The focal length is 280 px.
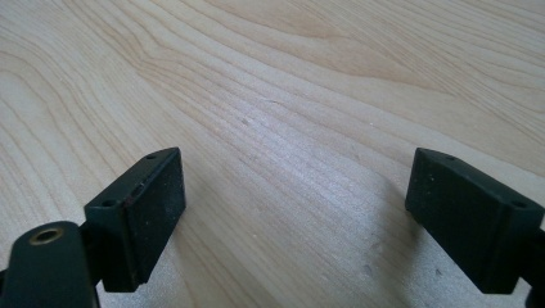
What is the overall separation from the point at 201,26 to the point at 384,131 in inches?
4.09

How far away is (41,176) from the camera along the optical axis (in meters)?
0.105

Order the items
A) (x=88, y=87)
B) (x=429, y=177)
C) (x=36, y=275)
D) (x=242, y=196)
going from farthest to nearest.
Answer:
(x=88, y=87) > (x=242, y=196) > (x=429, y=177) > (x=36, y=275)

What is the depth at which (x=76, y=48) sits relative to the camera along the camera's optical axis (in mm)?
136

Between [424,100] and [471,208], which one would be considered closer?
[471,208]

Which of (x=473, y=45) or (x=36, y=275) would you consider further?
(x=473, y=45)

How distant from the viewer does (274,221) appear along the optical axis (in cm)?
9.8

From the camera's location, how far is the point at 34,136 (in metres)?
0.113

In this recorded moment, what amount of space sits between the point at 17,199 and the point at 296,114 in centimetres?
11.0

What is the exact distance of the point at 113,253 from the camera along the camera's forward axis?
0.061 metres

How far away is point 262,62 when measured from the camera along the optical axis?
5.16 inches

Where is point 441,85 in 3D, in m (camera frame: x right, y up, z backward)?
(0.077, 0.031, -0.125)

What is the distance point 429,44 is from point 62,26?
186 mm

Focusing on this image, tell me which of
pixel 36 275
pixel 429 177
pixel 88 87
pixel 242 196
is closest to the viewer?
pixel 36 275

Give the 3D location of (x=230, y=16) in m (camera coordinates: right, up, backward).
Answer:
(-0.021, 0.073, -0.146)

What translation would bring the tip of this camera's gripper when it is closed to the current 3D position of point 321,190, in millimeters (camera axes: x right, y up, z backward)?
(10, -5, 10)

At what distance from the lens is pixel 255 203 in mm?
100

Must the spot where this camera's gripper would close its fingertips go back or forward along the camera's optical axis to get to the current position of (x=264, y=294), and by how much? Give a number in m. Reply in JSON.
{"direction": "back", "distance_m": 0.025}

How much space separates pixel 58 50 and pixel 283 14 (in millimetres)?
113

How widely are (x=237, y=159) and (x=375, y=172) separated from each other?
0.174 feet

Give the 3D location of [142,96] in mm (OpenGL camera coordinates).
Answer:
(-57, 26, -122)

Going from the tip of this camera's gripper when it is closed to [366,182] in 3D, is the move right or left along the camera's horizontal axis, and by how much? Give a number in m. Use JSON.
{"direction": "right", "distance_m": 0.027}

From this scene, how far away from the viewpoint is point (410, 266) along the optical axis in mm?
91

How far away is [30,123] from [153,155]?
0.075 metres

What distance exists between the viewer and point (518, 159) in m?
0.108

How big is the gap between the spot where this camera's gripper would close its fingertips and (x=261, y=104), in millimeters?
34
